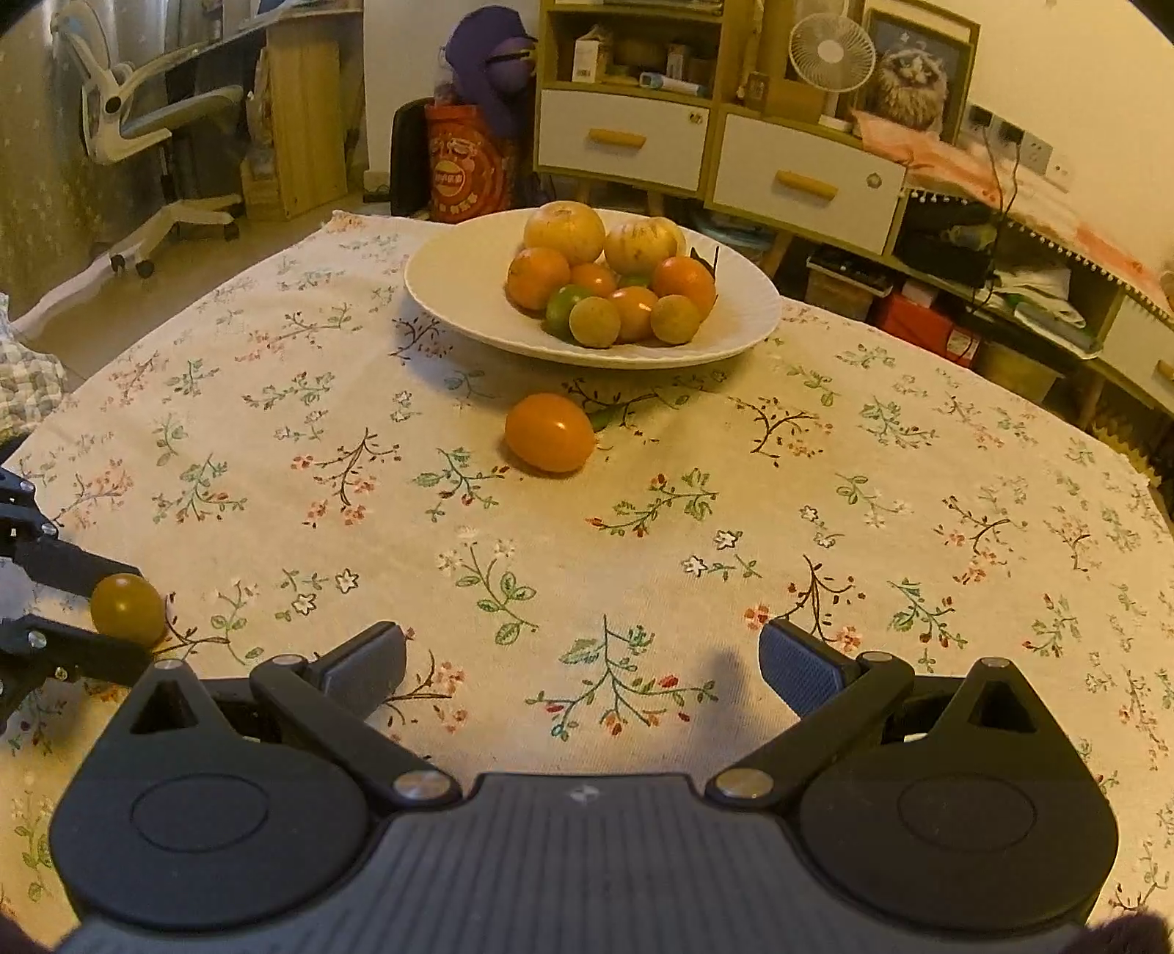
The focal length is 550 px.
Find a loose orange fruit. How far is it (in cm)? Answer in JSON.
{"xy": [549, 431], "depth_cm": 22.0}
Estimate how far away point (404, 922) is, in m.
0.033
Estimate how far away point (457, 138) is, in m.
1.101
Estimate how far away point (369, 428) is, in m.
0.246
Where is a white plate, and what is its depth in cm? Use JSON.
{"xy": [441, 283], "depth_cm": 28.4}
